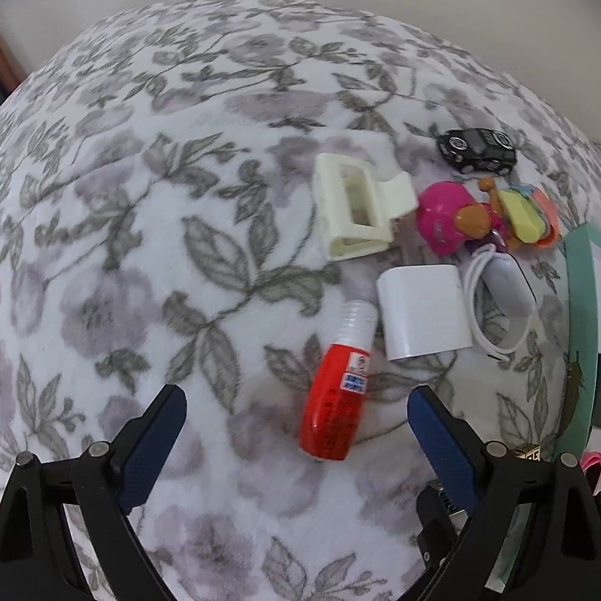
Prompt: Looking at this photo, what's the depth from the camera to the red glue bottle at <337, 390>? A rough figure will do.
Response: 12 cm

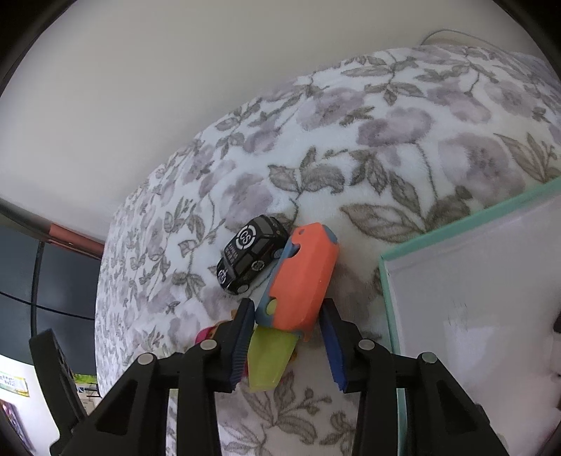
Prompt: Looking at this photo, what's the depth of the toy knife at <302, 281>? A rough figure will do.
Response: 11 cm

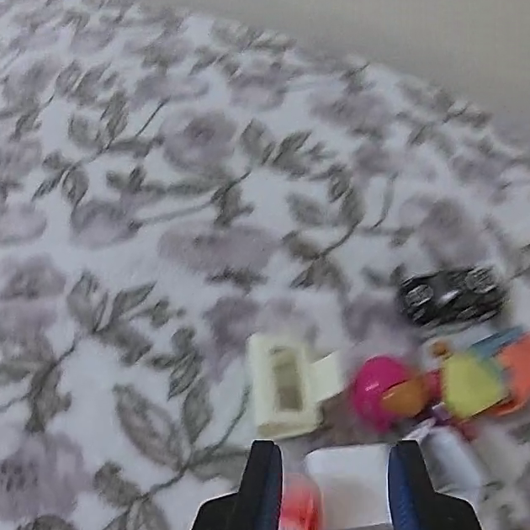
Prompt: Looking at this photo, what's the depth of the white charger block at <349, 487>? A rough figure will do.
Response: 24 cm

